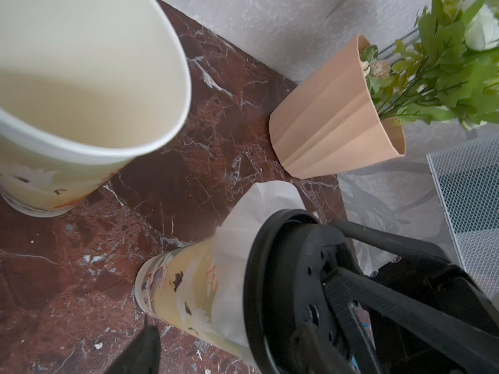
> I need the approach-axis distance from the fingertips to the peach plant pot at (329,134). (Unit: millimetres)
314
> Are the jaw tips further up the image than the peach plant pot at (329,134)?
no
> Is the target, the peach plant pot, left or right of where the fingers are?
right
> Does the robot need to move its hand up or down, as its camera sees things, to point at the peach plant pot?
up
